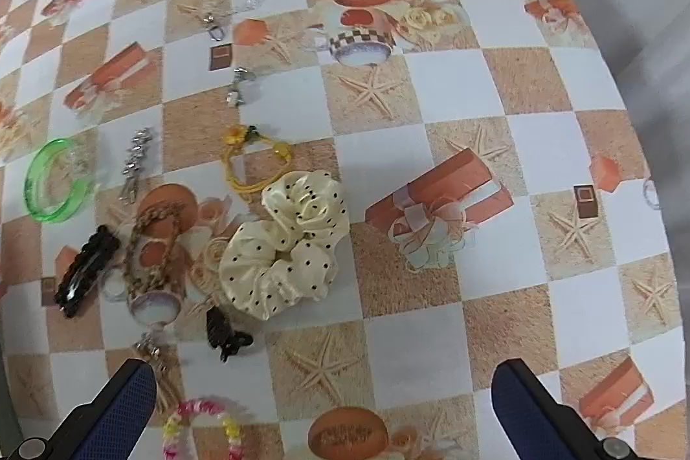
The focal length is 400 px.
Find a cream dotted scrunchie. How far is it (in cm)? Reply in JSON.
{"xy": [276, 262], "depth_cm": 23.2}
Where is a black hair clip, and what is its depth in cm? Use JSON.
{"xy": [100, 248], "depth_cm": 27.5}
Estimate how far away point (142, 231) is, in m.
0.28
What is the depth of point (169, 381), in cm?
26.1
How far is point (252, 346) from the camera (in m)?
0.26
